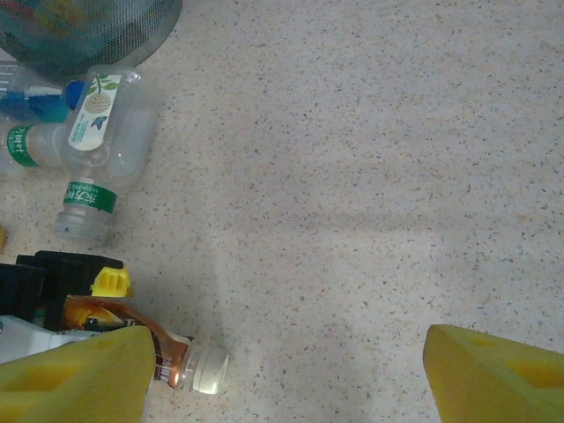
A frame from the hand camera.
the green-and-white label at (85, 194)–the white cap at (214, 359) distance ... 17 centimeters.
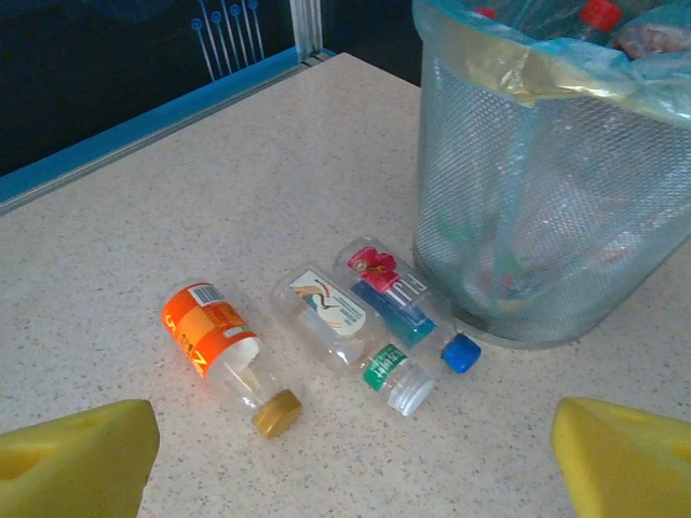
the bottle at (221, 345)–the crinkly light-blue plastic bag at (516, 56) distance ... 29 centimeters.
